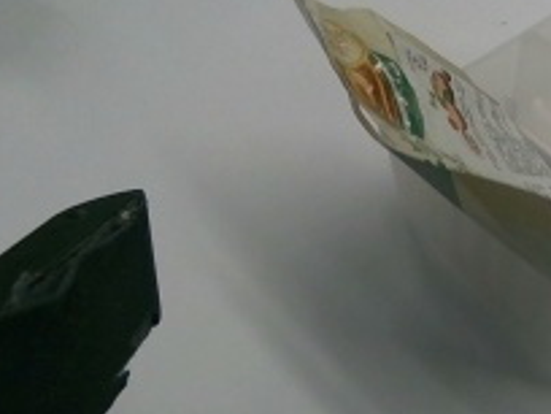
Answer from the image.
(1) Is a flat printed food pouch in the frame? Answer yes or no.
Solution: Yes
